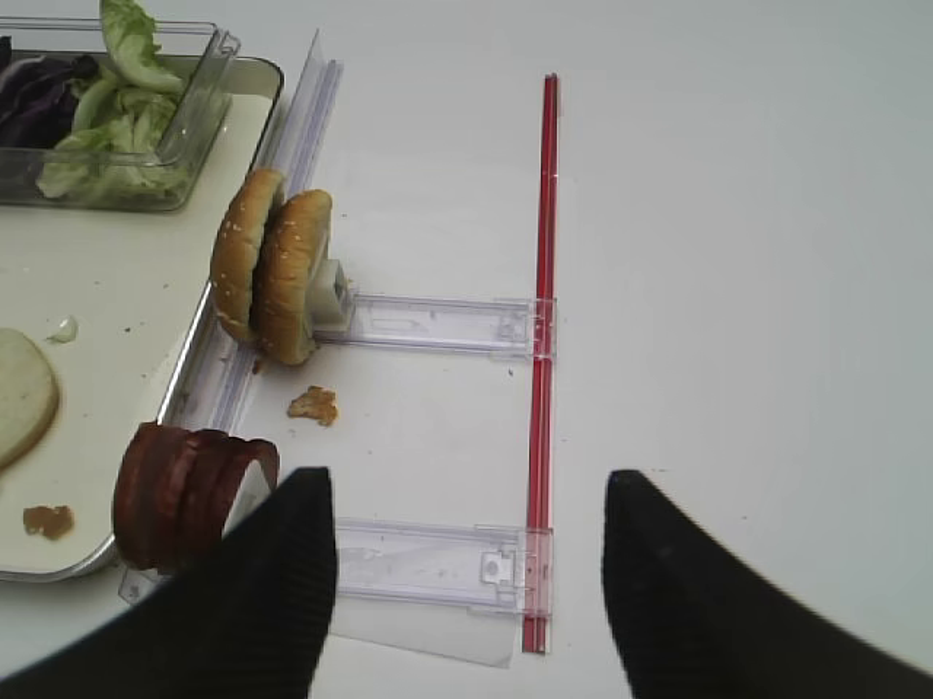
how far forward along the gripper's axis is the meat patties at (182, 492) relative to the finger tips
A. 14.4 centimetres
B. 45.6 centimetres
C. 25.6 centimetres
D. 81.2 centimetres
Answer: A. 14.4 centimetres
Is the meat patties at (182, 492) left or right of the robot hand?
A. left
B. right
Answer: A. left
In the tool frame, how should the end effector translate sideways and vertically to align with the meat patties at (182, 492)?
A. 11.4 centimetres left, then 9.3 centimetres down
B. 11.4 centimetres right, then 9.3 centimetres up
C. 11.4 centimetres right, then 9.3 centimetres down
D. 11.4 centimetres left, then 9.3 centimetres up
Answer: A. 11.4 centimetres left, then 9.3 centimetres down
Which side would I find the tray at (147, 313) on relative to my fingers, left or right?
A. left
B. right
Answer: A. left
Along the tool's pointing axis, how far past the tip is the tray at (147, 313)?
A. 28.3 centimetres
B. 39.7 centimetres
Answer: A. 28.3 centimetres
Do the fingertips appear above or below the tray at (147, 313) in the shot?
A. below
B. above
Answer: A. below
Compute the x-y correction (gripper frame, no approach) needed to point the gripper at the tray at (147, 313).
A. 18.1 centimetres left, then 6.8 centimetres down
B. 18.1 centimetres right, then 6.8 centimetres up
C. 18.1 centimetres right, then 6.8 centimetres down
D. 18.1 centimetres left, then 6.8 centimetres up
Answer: A. 18.1 centimetres left, then 6.8 centimetres down
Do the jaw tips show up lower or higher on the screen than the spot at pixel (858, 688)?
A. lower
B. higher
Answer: B. higher
